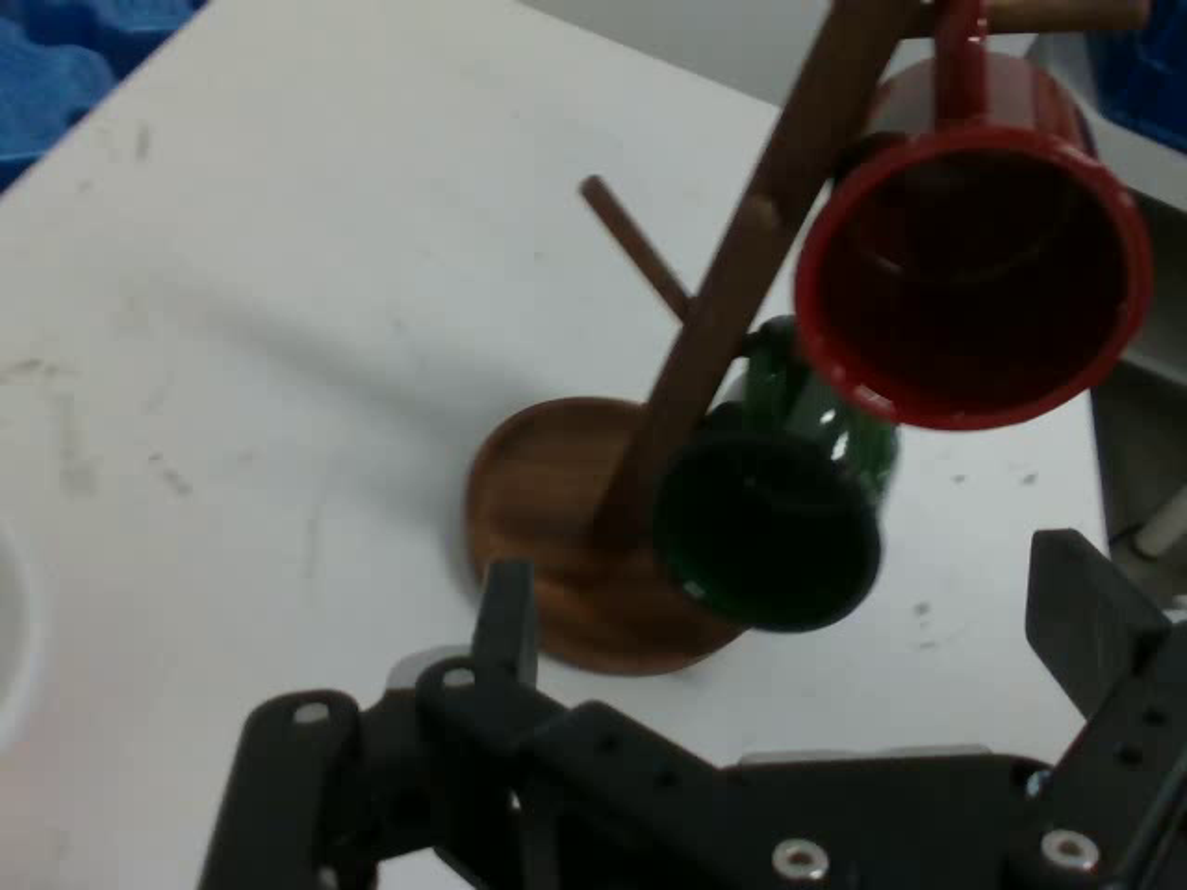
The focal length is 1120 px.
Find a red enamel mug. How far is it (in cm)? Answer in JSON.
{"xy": [974, 277], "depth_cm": 40.0}
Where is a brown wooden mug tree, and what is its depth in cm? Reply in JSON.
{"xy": [562, 481], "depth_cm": 49.6}
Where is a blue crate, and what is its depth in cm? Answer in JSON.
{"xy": [51, 84], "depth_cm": 62.3}
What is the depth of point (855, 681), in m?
0.49
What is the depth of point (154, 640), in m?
0.41
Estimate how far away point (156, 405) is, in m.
0.48
